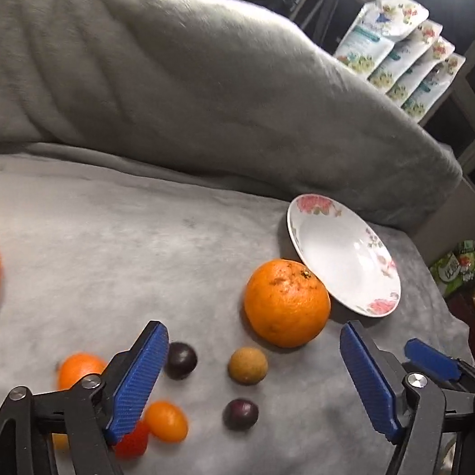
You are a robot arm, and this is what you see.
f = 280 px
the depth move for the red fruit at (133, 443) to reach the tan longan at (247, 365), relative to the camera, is farther
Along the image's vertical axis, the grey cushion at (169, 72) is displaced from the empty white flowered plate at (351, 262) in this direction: up.
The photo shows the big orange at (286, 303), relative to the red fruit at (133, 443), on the right.
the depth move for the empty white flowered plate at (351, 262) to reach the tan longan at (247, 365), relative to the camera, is closer
